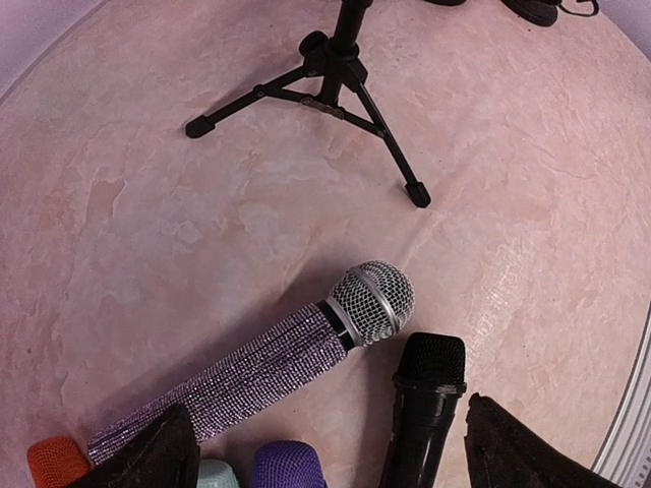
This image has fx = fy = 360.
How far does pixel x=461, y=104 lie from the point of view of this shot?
About 30.6 cm.
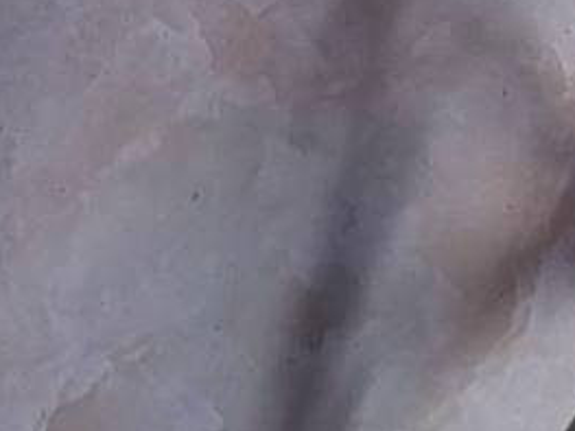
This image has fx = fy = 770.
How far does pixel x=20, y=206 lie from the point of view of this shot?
About 13.7 cm.
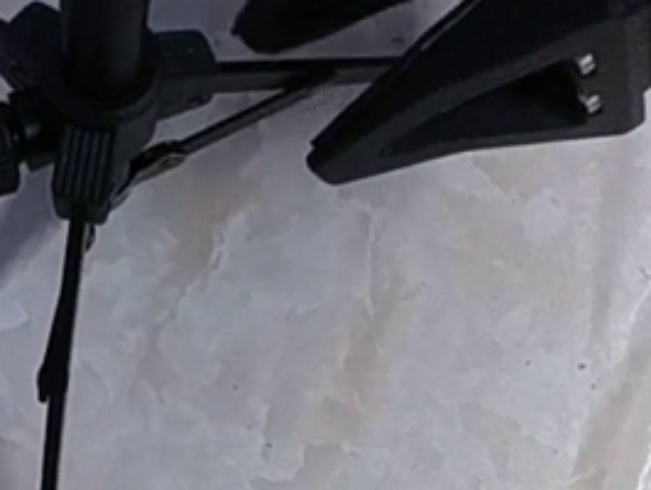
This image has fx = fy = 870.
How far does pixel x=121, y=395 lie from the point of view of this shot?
About 21.0 cm.
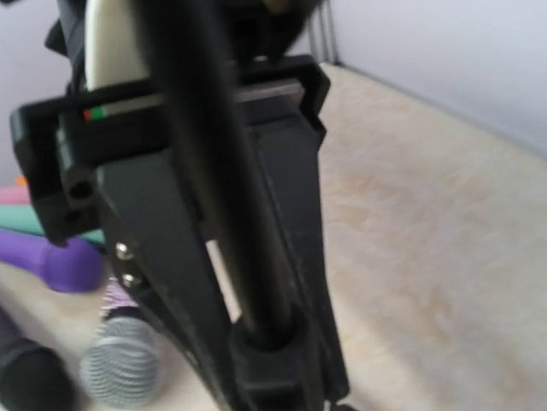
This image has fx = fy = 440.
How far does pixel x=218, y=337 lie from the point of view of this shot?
About 10.2 cm.
